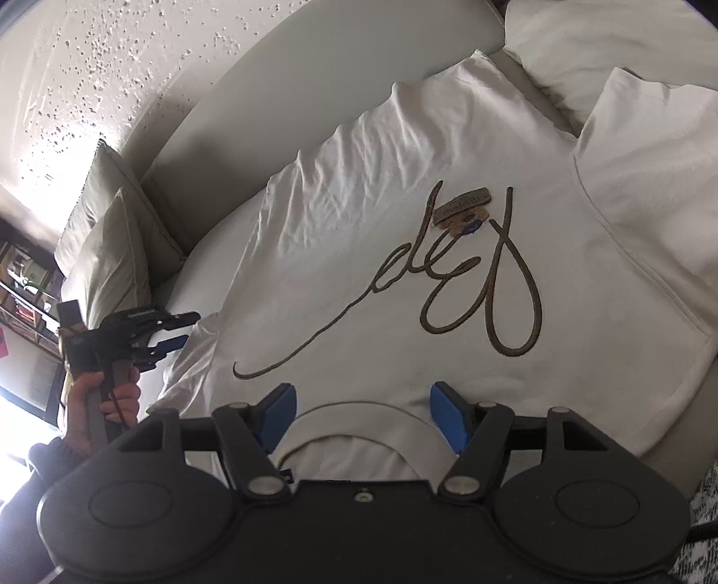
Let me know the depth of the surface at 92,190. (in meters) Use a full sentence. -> The estimated depth of the surface at 92,190 from the camera is 0.664 m.
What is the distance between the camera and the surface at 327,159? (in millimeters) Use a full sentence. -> The estimated depth of the surface at 327,159 from the camera is 460 mm.
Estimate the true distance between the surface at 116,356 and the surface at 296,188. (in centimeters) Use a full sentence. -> The vector from the surface at 116,356 to the surface at 296,188 has a length of 34.2 cm.
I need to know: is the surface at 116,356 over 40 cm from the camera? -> no
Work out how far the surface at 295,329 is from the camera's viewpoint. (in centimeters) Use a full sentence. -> From where the picture was taken, the surface at 295,329 is about 27.2 cm away.
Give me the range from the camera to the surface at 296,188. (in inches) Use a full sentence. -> The estimated depth of the surface at 296,188 from the camera is 18.5 in.
